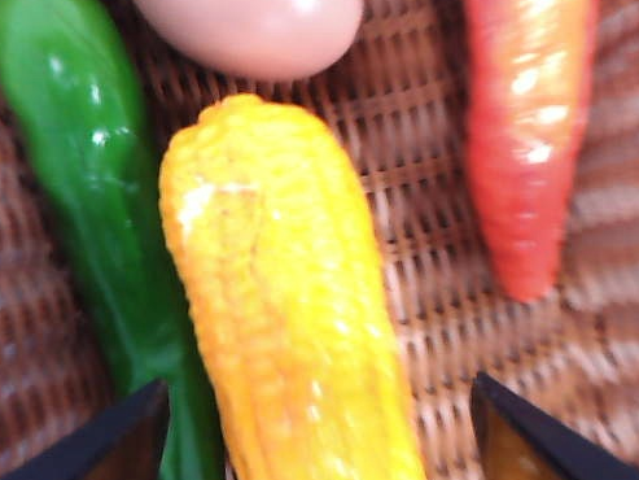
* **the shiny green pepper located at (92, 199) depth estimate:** 141 mm.
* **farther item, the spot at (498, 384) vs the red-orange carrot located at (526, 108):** The red-orange carrot located at (526, 108).
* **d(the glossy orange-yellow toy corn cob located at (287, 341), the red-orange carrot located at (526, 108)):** 83 mm.
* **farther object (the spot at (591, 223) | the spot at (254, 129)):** The spot at (591, 223).
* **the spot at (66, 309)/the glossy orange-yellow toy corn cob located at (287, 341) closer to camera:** The glossy orange-yellow toy corn cob located at (287, 341).
